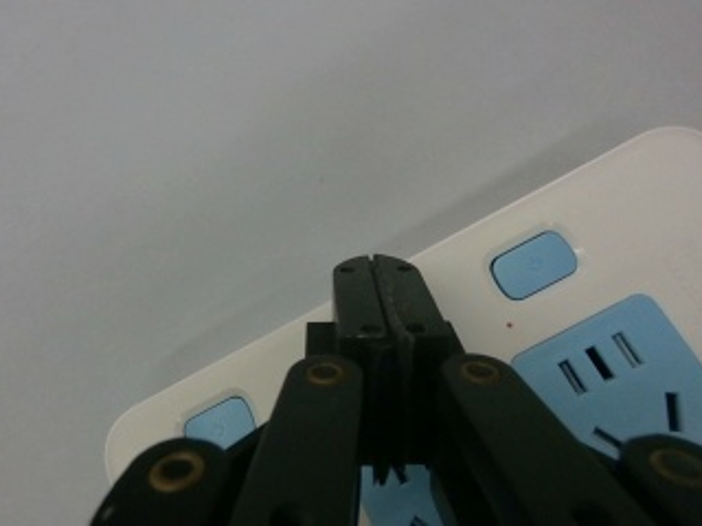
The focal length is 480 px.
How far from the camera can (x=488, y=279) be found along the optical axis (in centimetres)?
11.3

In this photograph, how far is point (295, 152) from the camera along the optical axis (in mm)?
164

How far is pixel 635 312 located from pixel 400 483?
62 mm

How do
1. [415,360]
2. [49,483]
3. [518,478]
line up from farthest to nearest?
[49,483]
[415,360]
[518,478]

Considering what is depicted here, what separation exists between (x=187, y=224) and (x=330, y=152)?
0.056m

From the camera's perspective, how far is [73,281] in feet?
0.544

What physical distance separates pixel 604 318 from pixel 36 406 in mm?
173

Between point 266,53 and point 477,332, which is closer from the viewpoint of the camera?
point 477,332

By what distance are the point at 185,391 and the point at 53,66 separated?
0.161 metres

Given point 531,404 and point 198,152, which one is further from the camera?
point 198,152

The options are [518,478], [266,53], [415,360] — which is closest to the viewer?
[518,478]

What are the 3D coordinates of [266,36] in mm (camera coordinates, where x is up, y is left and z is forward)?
(86, 32, 179)

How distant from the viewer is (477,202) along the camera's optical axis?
149mm

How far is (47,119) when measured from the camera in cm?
18.8

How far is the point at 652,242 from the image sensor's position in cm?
10.9

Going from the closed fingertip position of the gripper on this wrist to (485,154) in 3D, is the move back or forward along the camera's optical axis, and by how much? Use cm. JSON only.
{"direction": "forward", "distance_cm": 3.9}

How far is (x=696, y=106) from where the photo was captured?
14.6 cm

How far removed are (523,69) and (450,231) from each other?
61mm

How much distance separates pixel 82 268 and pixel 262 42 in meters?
0.107

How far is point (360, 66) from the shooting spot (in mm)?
169

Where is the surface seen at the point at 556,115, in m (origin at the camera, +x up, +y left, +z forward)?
(0.047, -0.065, 0.152)

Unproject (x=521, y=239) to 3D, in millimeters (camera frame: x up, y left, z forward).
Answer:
(5, -40, 114)

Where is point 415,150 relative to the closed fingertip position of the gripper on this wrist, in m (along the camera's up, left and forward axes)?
(0.045, -0.016, 0.043)

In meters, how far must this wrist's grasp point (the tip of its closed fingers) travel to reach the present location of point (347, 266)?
0.014

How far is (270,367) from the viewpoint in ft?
0.382

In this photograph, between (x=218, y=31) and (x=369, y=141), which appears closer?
(x=369, y=141)

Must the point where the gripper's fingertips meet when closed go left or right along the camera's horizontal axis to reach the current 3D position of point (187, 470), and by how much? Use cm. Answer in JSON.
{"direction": "left", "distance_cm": 2.5}
